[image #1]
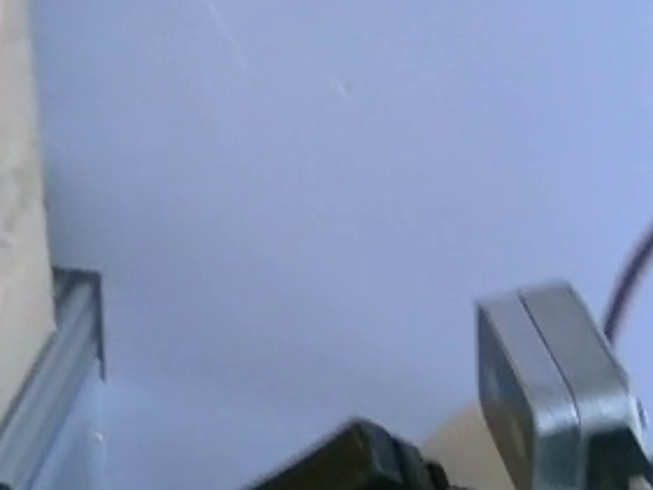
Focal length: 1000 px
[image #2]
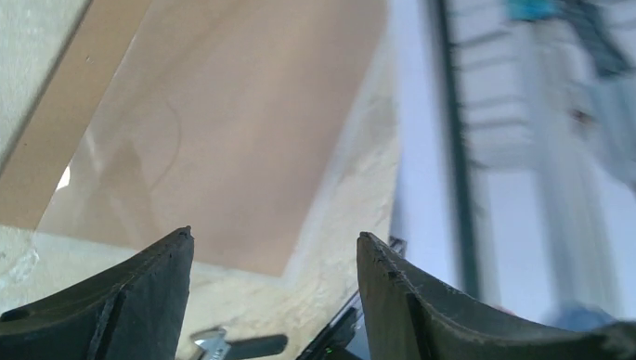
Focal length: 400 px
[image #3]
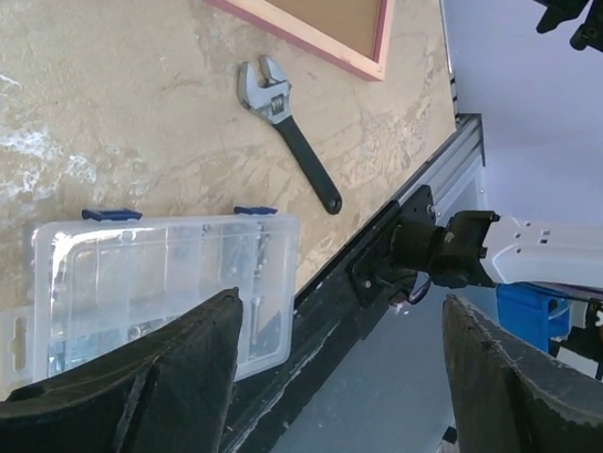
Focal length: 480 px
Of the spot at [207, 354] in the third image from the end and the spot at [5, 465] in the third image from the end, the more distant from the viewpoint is the spot at [207, 354] in the third image from the end.
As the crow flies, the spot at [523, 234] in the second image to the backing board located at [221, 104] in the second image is 568 mm.
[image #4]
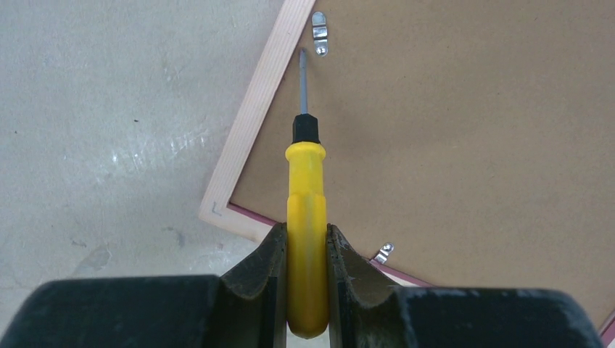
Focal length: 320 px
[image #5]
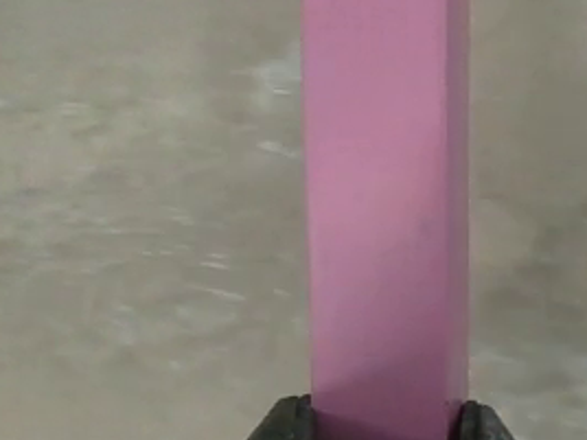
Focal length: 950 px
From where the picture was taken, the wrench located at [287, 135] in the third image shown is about 444 mm away.
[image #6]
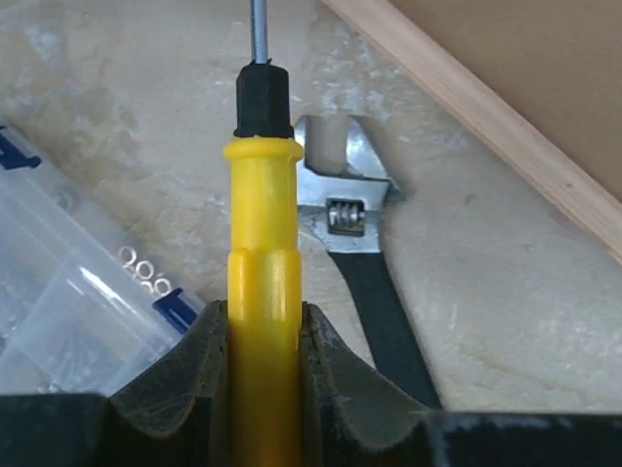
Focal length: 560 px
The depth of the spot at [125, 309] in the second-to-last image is 217 mm.
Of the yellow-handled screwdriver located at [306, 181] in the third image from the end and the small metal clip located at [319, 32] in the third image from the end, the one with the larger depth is the small metal clip.
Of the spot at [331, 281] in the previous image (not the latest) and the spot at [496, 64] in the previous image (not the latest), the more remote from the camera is the spot at [496, 64] in the previous image (not the latest).
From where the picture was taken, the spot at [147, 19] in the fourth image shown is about 185 mm away.
